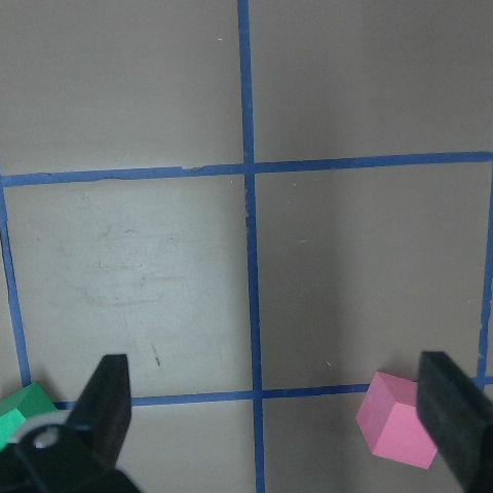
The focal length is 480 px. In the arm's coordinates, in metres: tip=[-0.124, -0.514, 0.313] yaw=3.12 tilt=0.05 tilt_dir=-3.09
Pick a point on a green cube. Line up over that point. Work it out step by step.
Green cube: pixel (16, 414)
Spot straight below the gripper: (242, 219)
Error right in the image ≈ -0.217 m
Error up in the image ≈ -0.177 m
Image right, in the arm's axes = (cos(yaw), sin(yaw)) = (cos(3.12), sin(3.12)) = (-1.000, 0.022)
Image up, in the arm's axes = (-sin(yaw), cos(yaw)) = (-0.022, -1.000)
Move = error right * image right + error up * image up = -0.217 * (-1.000, 0.022) + (-0.177) * (-0.022, -1.000) = (0.221, 0.172) m
Goal = tip + move = (-0.124, -0.514) + (0.221, 0.172) = (0.097, -0.342) m
Length of the move = sqrt(0.221^2 + 0.172^2) = 0.280 m
Lined up before moving (within 0.02 m)? 0.280 >= 0.02, so no
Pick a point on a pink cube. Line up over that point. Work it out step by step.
Pink cube: pixel (396, 419)
Spot straight below the gripper: (242, 219)
Error right in the image ≈ 0.142 m
Error up in the image ≈ -0.185 m
Image right, in the arm's axes = (cos(yaw), sin(yaw)) = (cos(3.12), sin(3.12)) = (-1.000, 0.022)
Image up, in the arm's axes = (-sin(yaw), cos(yaw)) = (-0.022, -1.000)
Move = error right * image right + error up * image up = 0.142 * (-1.000, 0.022) + (-0.185) * (-0.022, -1.000) = (-0.138, 0.188) m
Goal = tip + move = (-0.124, -0.514) + (-0.138, 0.188) = (-0.262, -0.326) m
Length of the move = sqrt((-0.138)^2 + 0.188^2) = 0.233 m
Lined up before moving (within 0.02 m)? 0.233 >= 0.02, so no
